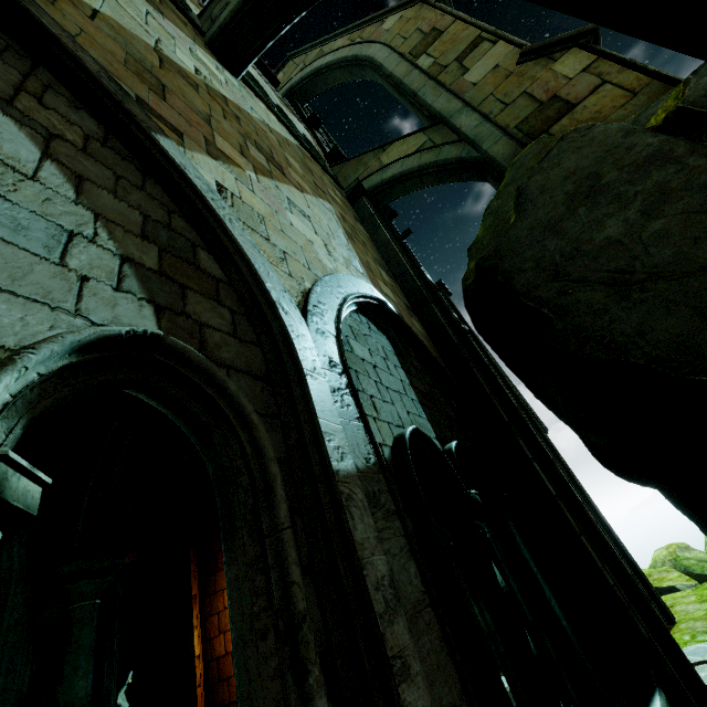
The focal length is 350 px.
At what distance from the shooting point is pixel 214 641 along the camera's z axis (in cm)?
743

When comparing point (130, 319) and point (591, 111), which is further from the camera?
point (591, 111)

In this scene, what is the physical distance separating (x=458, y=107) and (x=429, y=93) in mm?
1311

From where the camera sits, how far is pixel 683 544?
1241cm

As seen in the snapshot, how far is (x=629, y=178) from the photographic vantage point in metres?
3.80

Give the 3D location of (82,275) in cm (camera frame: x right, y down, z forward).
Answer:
(-106, -30, 138)

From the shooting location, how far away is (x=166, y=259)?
186 centimetres

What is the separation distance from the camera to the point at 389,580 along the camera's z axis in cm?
156

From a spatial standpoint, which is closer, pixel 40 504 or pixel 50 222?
pixel 50 222

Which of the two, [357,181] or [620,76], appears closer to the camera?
[620,76]

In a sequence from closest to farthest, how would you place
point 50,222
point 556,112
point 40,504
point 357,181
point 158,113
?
point 50,222 < point 158,113 < point 40,504 < point 556,112 < point 357,181

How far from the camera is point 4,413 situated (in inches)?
35.4

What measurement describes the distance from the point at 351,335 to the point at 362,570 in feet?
7.56

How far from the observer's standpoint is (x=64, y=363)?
3.52 feet

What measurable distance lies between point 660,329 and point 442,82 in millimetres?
8838

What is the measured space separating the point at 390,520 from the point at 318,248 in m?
3.22

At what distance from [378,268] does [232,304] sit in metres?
4.92

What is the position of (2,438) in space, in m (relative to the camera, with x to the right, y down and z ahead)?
(-0.89, 0.21, 0.90)

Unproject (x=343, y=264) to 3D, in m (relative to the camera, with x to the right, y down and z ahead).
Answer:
(-0.14, -1.17, 4.66)

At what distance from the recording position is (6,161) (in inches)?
55.7

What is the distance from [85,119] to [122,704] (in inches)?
1071

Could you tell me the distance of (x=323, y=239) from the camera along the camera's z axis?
4617mm

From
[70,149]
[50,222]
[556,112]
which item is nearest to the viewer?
[50,222]
